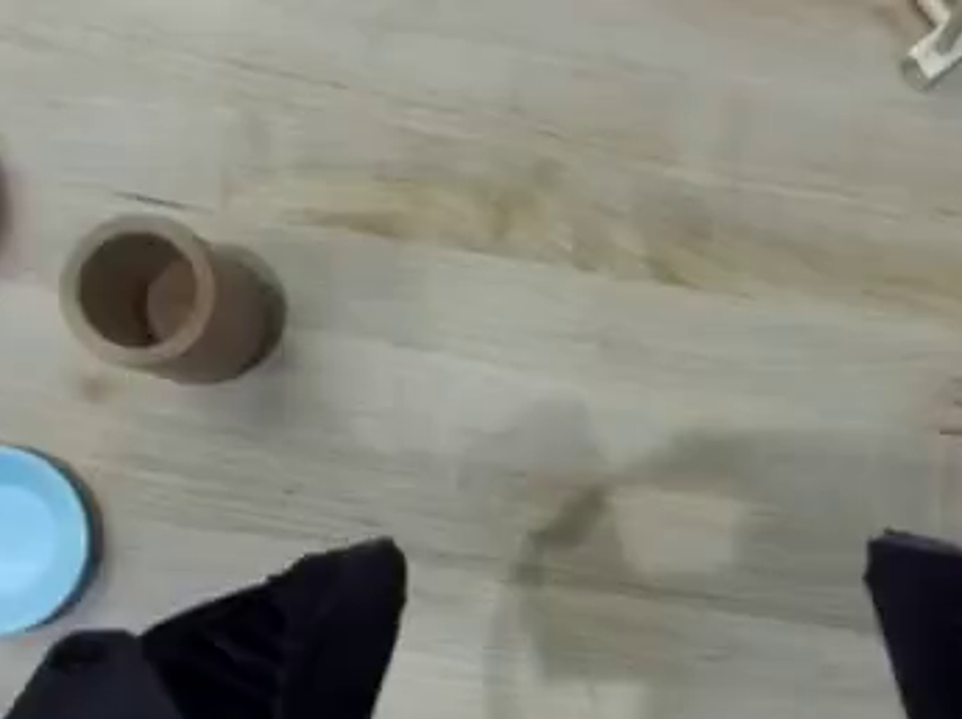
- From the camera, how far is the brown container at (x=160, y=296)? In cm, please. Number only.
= 42.2
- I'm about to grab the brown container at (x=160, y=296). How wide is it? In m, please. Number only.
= 0.054
